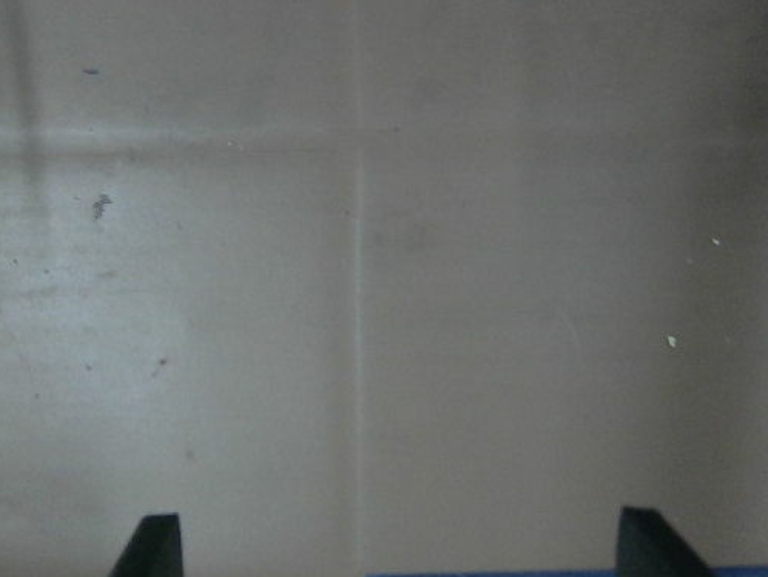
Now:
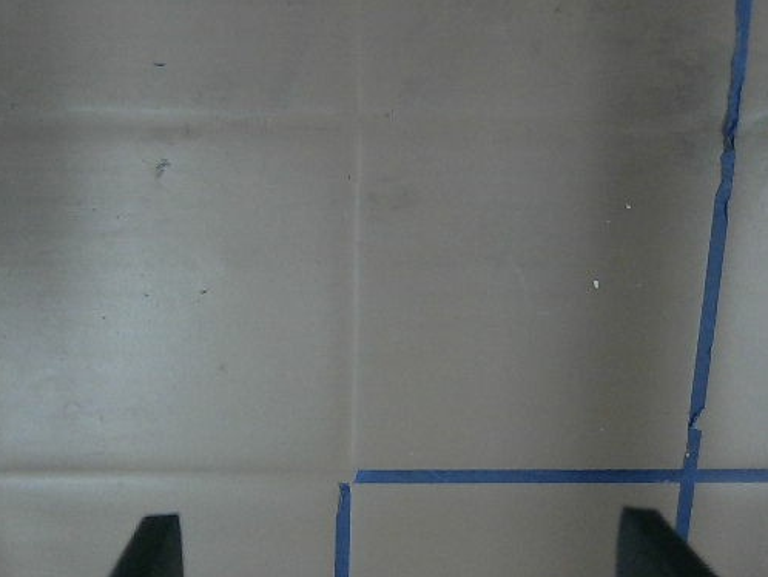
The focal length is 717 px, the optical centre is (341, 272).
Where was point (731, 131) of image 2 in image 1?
out of view
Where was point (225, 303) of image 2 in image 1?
[192, 376]
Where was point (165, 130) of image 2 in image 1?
[103, 157]
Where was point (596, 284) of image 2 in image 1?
[671, 342]
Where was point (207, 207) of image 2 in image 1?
[162, 255]
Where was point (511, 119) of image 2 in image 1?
[561, 131]
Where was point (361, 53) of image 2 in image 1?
[360, 47]
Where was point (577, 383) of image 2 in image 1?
[646, 465]
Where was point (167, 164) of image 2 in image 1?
[107, 201]
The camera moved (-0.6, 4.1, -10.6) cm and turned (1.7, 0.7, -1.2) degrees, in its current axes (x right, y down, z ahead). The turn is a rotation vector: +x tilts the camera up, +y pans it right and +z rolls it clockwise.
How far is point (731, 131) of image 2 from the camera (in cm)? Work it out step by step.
In image 1: out of view, so can't triangulate
Estimated depth ≈ 44.3 cm
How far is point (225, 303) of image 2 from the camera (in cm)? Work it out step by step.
In image 1: (192, 376)
Lens distortion: small
With the camera's turn undone = (192, 376) rotated by (-1.7, -0.7, 1.2) degrees = (180, 395)
Disparity in y = 395 − 303 = 92 px
Pixels from centre = 395 − 272 = 123 px
Depth = (focal length × move down − pixels from centre × move ahead) ÷ disparity = (717 × 4.1 − 123 × (-10.6)) ÷ 92 = (2939.7 − (-1303.8)) ÷ 92 = 4243.5 ÷ 92 = 46.1 cm
